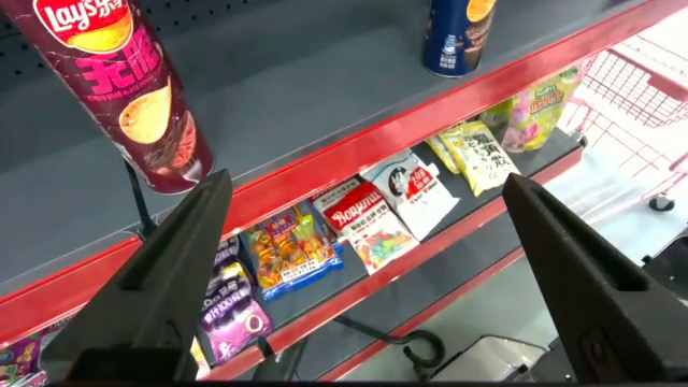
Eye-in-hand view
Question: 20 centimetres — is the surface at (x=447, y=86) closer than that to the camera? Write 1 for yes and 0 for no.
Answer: 0

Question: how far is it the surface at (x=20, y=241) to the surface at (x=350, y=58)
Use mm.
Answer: ~372 millimetres

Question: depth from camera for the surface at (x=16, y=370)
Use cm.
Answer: ~61.5 centimetres

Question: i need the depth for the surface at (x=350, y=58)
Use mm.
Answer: ~425 millimetres

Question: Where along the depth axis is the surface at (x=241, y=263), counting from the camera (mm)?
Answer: ~702 millimetres

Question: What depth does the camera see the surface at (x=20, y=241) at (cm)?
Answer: ~30.0 centimetres

